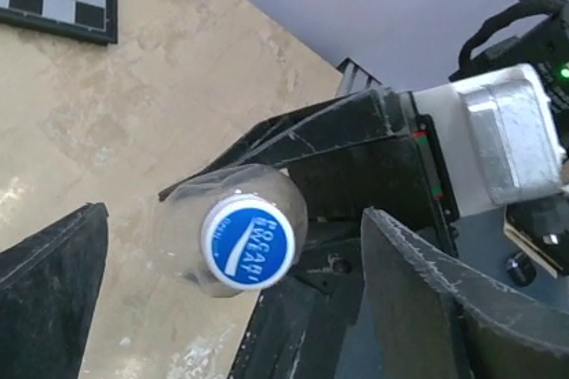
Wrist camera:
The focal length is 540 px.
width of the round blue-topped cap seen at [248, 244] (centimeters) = 3.0
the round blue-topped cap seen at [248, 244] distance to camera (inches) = 6.7
